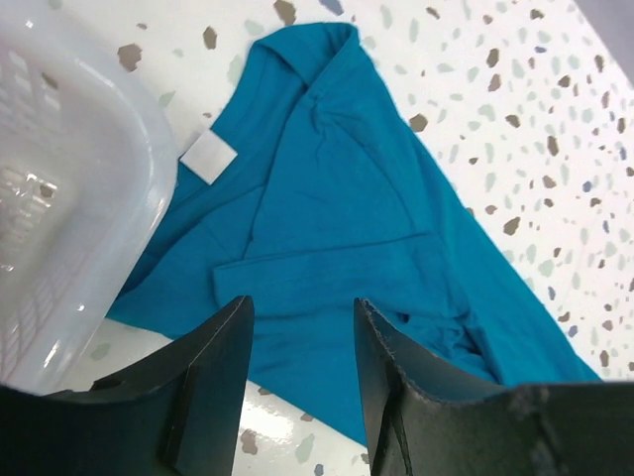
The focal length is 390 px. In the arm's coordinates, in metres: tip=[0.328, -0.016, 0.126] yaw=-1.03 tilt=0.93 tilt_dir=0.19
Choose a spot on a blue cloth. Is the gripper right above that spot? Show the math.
Blue cloth: at (333, 208)
Going straight down, the gripper lands at: (237, 281)
Error right in the picture ≈ 0.071 m
Error up in the picture ≈ 0.050 m
Picture right, in the arm's axes = (cos(yaw), sin(yaw)) = (cos(-1.03), sin(-1.03)) = (0.515, -0.857)
Picture up, in the arm's axes = (-sin(yaw), cos(yaw)) = (0.857, 0.515)
Move = error right * picture right + error up * picture up = 0.071 * (0.515, -0.857) + 0.050 * (0.857, 0.515) = (0.079, -0.035) m
Target = tip + move = (0.328, -0.016) + (0.079, -0.035) = (0.407, -0.051) m
Distance to move = sqrt(0.079^2 + (-0.035)^2) = 0.086 m
Lined up (within 0.02 m)? 0.086 >= 0.02, so no
